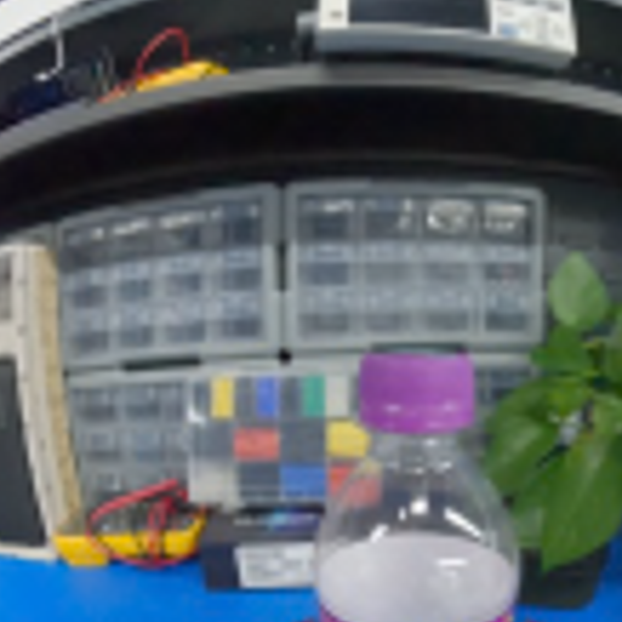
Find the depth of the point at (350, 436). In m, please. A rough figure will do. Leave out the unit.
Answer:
0.47
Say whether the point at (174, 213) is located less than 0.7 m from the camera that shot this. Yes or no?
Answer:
yes
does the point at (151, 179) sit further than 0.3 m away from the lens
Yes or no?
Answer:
yes
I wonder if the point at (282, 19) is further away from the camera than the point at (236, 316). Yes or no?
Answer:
yes
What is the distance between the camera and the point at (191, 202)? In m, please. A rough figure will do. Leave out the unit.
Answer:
0.53
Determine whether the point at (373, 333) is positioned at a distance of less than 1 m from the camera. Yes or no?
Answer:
yes
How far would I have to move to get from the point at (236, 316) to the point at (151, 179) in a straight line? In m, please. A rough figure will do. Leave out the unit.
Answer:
0.31
